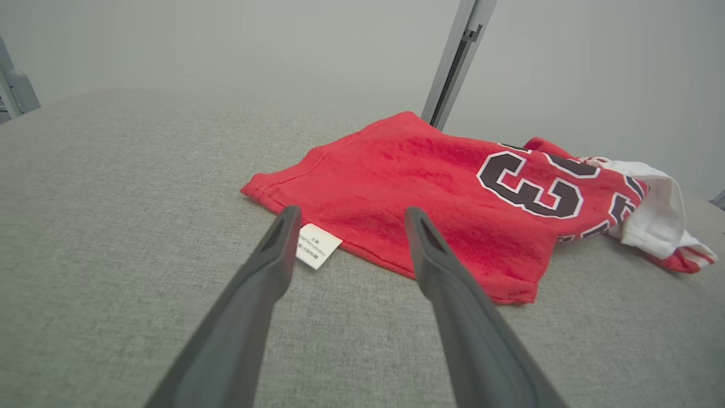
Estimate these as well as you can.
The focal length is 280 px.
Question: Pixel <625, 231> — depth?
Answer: About 9.6 inches

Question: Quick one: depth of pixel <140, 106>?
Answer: About 12.6 inches

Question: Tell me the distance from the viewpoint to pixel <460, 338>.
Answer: About 2.4 inches

